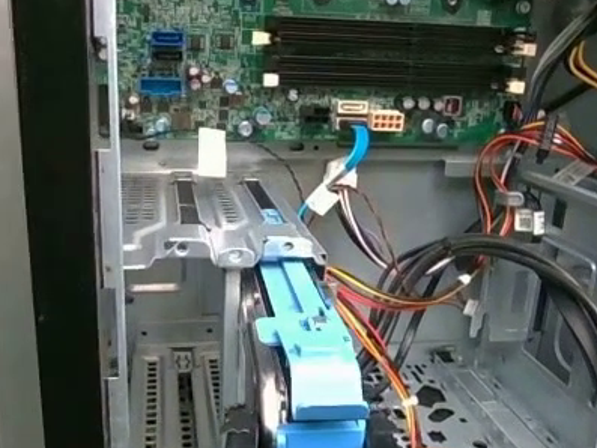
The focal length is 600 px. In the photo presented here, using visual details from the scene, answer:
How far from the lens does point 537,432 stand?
0.35 m

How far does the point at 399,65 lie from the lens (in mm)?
340

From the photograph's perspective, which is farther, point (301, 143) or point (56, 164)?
point (301, 143)

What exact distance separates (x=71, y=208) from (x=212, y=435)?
166 mm

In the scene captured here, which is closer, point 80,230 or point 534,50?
point 80,230

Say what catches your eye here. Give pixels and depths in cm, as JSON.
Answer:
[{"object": "disk", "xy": [304, 346], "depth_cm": 15.3}]

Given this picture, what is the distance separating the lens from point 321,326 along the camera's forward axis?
163 mm

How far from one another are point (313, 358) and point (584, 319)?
199 mm

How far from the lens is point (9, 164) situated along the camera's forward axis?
1.067 ft

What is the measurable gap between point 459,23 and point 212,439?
26.4 cm

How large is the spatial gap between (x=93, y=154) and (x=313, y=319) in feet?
0.26

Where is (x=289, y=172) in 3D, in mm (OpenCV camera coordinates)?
(-6, -32, 362)

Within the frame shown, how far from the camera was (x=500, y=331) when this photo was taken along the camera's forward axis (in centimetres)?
36.3

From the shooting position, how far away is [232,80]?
0.32 m

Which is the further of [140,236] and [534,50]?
[534,50]

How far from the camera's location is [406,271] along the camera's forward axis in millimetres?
342

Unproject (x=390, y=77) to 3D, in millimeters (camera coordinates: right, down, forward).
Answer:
(52, -83, 340)

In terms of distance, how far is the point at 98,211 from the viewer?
0.18 m
